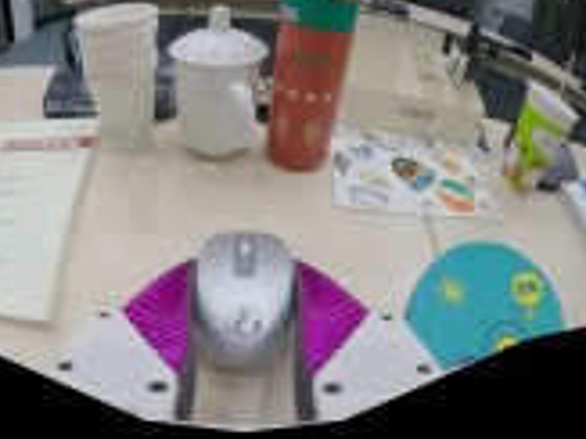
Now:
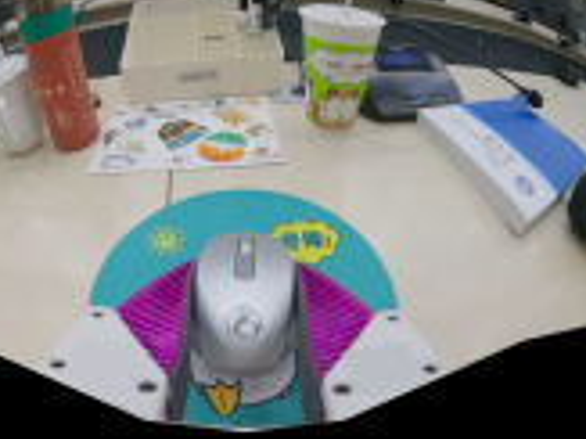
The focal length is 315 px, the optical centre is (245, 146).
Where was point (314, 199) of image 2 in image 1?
[525, 254]
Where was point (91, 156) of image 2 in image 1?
[331, 183]
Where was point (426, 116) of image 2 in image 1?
[566, 190]
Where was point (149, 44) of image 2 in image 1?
[365, 64]
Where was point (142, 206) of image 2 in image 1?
[417, 254]
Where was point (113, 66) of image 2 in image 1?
hidden
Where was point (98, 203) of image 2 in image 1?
[369, 246]
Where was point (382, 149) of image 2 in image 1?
[546, 214]
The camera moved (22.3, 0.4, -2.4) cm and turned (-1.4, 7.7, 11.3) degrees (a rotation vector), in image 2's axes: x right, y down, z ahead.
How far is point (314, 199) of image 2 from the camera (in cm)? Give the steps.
In image 1: (525, 254)
Lens distortion: too large to triangulate
Estimated depth: about 27.7 cm
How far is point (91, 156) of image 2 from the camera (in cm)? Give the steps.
In image 1: (331, 183)
Lens distortion: too large to triangulate
Estimated depth: about 33.2 cm
